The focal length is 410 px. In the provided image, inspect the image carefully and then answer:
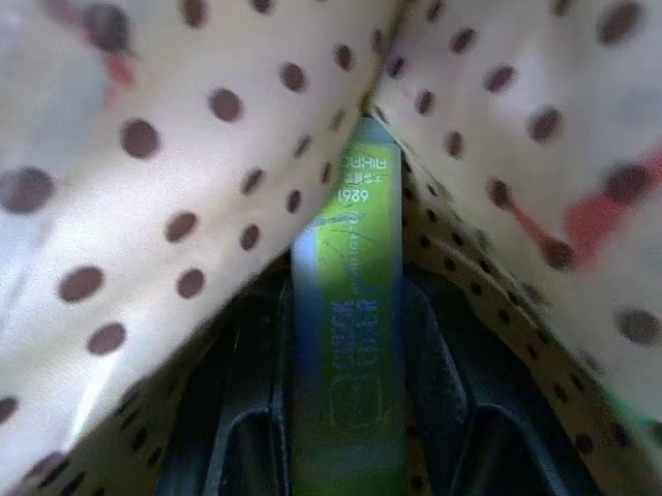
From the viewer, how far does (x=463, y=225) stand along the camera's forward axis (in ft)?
0.27

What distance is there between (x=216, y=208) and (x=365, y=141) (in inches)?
1.46

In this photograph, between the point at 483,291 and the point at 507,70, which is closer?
the point at 507,70

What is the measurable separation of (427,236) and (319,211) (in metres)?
0.03

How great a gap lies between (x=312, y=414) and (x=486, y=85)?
66 millimetres

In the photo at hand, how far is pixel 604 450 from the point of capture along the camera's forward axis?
70mm

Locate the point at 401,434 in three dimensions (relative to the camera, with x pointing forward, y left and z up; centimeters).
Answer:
(8.1, -1.6, -3.7)

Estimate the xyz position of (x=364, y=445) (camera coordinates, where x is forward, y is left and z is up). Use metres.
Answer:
(0.080, -0.008, -0.039)

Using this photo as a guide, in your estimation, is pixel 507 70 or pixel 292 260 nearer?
pixel 507 70

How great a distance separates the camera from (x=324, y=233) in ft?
0.27

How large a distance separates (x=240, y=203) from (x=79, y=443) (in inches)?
1.76

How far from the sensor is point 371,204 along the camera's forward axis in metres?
0.08

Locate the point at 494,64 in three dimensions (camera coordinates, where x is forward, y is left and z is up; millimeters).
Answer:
(61, -26, 28)

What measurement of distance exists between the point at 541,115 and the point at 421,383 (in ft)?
0.16

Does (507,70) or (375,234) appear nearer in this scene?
(507,70)

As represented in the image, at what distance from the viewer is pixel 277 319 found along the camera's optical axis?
0.07 meters

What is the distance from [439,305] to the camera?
74 millimetres

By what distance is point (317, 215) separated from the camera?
0.08m

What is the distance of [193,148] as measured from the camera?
5.6 centimetres

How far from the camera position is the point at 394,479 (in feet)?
0.26
